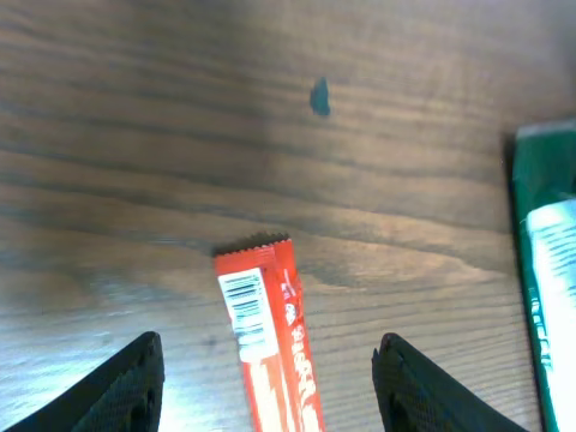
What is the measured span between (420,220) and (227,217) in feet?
0.321

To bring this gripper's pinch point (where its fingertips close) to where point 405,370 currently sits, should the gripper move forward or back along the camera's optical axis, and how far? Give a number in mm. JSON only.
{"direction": "back", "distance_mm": 19}

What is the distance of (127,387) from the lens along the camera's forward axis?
7.4cm

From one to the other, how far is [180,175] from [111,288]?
1.89 inches

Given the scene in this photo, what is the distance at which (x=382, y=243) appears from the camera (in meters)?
0.185

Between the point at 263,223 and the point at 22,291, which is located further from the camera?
the point at 263,223

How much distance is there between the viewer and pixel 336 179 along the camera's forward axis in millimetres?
175

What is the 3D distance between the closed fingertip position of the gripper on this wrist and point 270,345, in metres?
0.061

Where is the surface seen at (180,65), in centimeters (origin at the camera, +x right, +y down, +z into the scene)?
(-4.1, -5.7, 14.6)

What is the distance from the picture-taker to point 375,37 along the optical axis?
0.184 metres

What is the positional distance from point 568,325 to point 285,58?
0.677 ft

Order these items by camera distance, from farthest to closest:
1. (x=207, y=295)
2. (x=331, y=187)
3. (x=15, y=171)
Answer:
(x=331, y=187) → (x=207, y=295) → (x=15, y=171)

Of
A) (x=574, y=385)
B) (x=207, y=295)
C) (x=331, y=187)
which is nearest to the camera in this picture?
(x=207, y=295)

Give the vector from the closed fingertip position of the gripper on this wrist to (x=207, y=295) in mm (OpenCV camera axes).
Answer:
(-25, -3, 55)

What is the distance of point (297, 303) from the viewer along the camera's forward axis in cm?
16.0

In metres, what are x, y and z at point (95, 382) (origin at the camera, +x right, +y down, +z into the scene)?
(-0.034, 0.029, 0.066)

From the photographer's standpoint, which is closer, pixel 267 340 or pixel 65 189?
pixel 65 189

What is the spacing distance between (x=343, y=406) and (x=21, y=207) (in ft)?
0.502

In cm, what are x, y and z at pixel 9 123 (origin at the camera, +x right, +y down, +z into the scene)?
(-9.2, -3.1, 12.2)

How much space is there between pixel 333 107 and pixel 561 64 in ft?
0.536

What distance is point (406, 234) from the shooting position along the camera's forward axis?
19.1cm

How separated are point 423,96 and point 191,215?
0.421 feet

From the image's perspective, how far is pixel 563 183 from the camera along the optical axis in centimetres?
22.3

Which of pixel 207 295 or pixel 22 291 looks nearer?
pixel 22 291

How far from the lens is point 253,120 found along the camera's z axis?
0.519 feet

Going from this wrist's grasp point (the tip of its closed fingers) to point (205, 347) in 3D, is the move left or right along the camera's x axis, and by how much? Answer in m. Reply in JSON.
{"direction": "left", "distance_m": 0.026}

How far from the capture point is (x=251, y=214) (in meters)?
0.158
